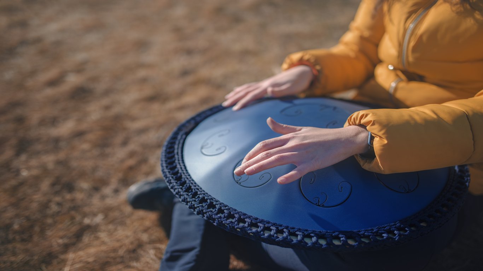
Query: How far does the camera sit from the handpan dome?
Result: It's 26.1 in away.
Query: Now find how far the woven rope rim cover at (x=296, y=233) is from the handpan dome at (x=303, y=199).
Result: 2.4 in
Query: Range to the black shoe?
Result: 39.3 in from the camera.
Query: Tell me the distance from the viewpoint to the woven rope rim cover.
Result: Approximately 24.7 in.
Query: Check: pixel (x=209, y=196) nearer than 12 in to camera? Answer yes or no.
Result: no
